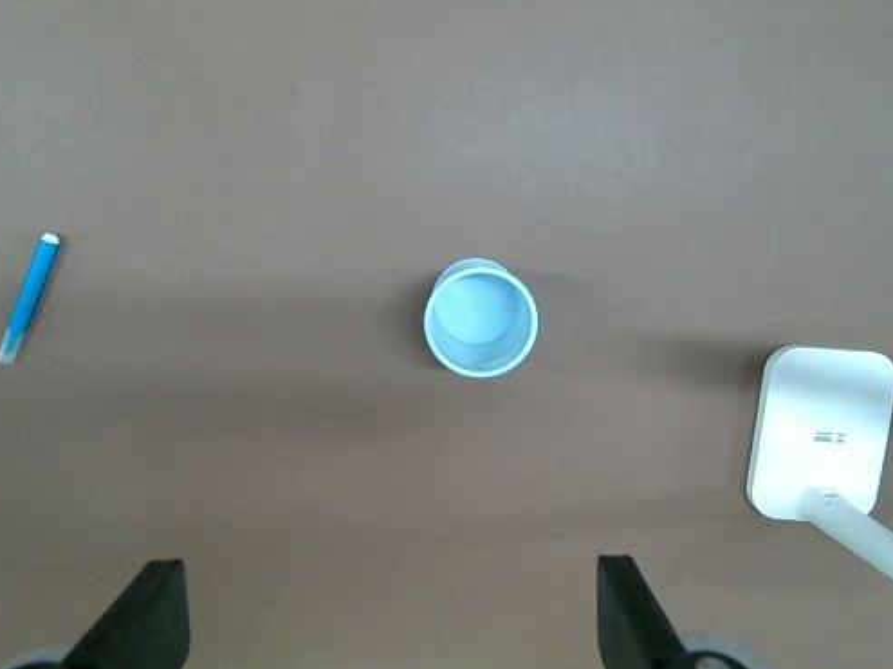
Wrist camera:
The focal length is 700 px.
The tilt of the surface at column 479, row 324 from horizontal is 2 degrees.
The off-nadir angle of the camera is 11 degrees.
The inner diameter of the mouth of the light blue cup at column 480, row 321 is 8 centimetres.
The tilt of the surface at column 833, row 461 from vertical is 88 degrees.
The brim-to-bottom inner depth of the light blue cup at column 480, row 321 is 9 centimetres.
